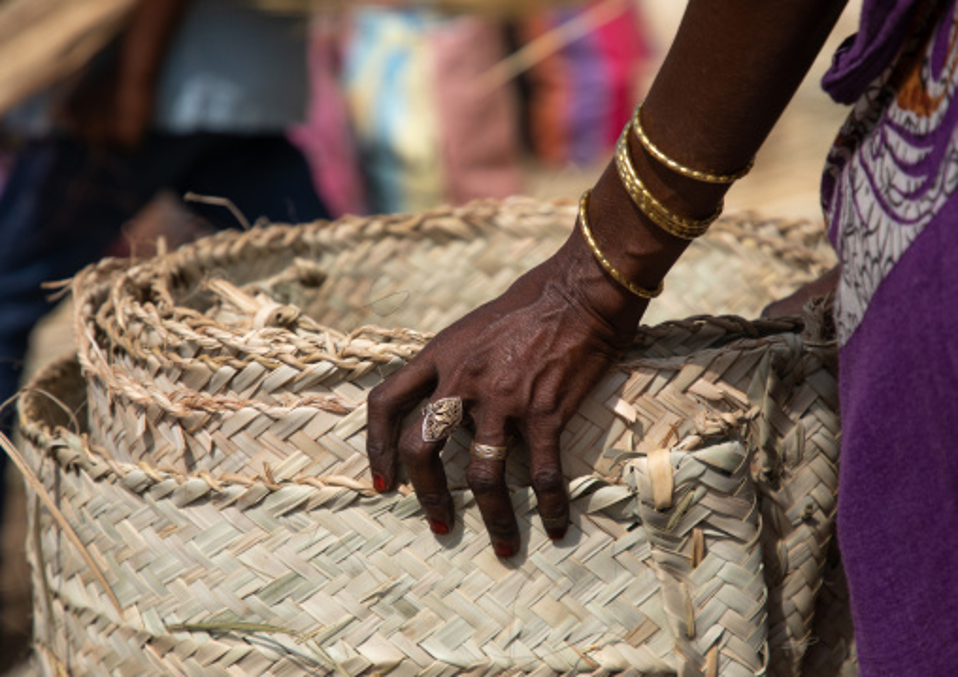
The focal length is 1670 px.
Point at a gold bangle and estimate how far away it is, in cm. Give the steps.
Location: (681, 166)
Opposite edges: (632, 127), (734, 181)
Size in pixels = √((734 − 632)² + (181 − 127)²) = 115 px
Physical size ≈ 5.7 cm
Distance from the camera = focal length × physical size ÷ size in pixels = 1670 × 5.7 ÷ 115 = 82.8 cm
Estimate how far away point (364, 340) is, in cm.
90.4
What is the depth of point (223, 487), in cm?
89.1
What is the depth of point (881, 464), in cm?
77.4
